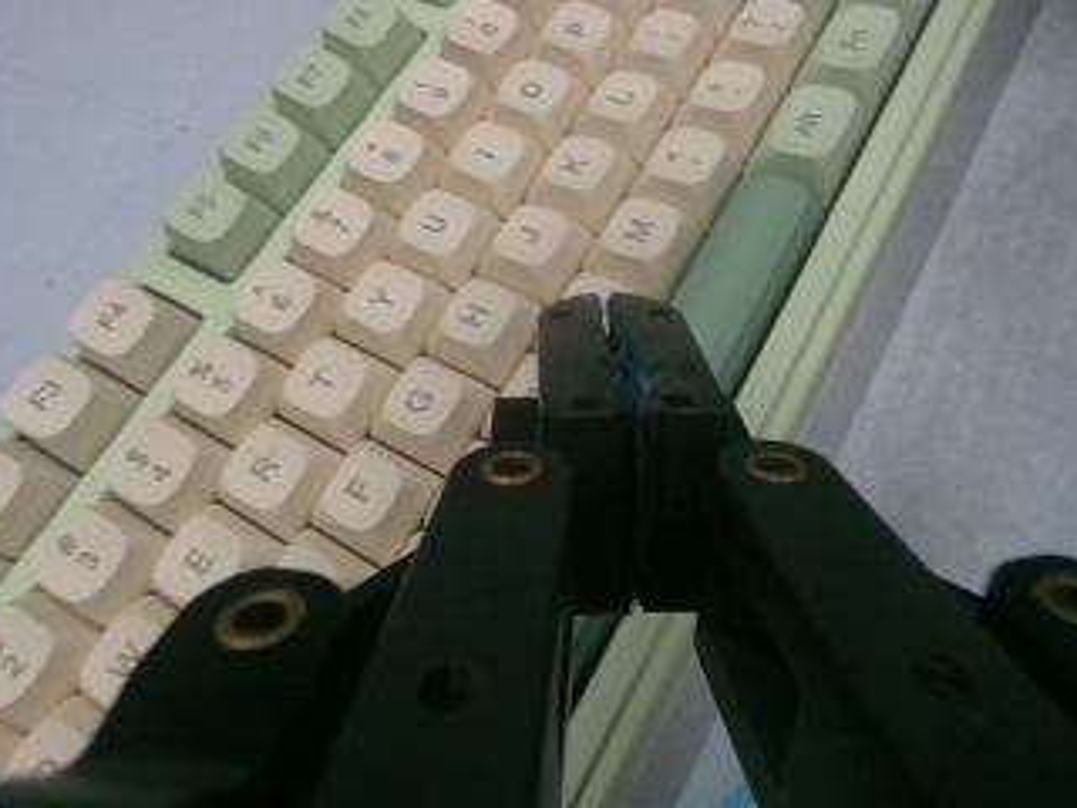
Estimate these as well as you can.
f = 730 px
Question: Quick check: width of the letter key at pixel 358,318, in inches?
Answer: 0.9 inches

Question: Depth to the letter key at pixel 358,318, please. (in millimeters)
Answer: Looks like 179 millimeters.

